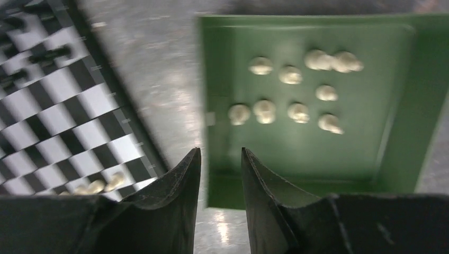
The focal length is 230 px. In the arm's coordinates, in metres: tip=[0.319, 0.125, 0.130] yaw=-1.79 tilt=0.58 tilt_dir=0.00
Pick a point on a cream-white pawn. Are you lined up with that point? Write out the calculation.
Cream-white pawn: at (298, 110)
Spot straight below the gripper: (235, 112)
Error right in the picture ≈ 0.067 m
Error up in the picture ≈ 0.003 m
Picture right, in the arm's axes = (cos(yaw), sin(yaw)) = (cos(-1.79), sin(-1.79)) = (-0.217, -0.976)
Picture up, in the arm's axes = (-sin(yaw), cos(yaw)) = (0.976, -0.217)
Move = error right × picture right + error up × picture up = 0.067 × (-0.217, -0.976) + 0.003 × (0.976, -0.217) = (-0.012, -0.066) m
Target = tip + move = (0.319, 0.125) + (-0.012, -0.066) = (0.307, 0.059) m
Distance to move = √((-0.012)² + (-0.066)²) = 0.067 m
Lined up (within 0.02 m)? 0.067 ≥ 0.02, so no
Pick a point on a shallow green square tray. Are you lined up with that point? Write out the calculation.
Shallow green square tray: at (368, 160)
Spot straight below the gripper: (235, 112)
Error right in the picture ≈ 0.153 m
Error up in the picture ≈ -0.055 m
Picture right, in the arm's axes = (cos(yaw), sin(yaw)) = (cos(-1.79), sin(-1.79)) = (-0.217, -0.976)
Picture up, in the arm's axes = (-sin(yaw), cos(yaw)) = (0.976, -0.217)
Move = error right × picture right + error up × picture up = 0.153 × (-0.217, -0.976) + (-0.055) × (0.976, -0.217) = (-0.087, -0.137) m
Target = tip + move = (0.319, 0.125) + (-0.087, -0.137) = (0.232, -0.012) m
Distance to move = √((-0.087)² + (-0.137)²) = 0.162 m
Lined up (within 0.02 m)? 0.162 ≥ 0.02, so no
